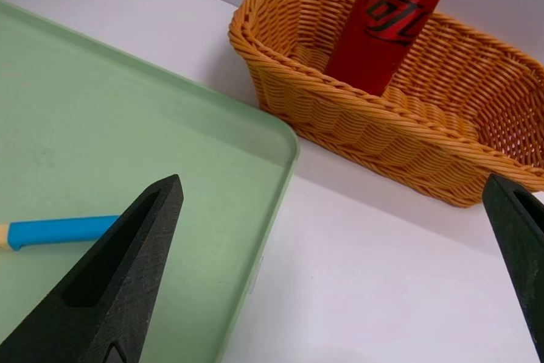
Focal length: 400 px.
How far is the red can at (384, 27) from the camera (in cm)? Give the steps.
True size ≈ 5.3 cm
Edge pixels: (350, 11), (413, 41)
Size in pixels = √((413 - 350)² + (41 - 11)²) = 70 px
Distance = focal length × true size / size in pixels = 400 × 5.3 / 70 = 30.3 cm
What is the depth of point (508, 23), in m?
0.40
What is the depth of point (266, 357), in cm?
24.5
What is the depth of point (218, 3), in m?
0.45
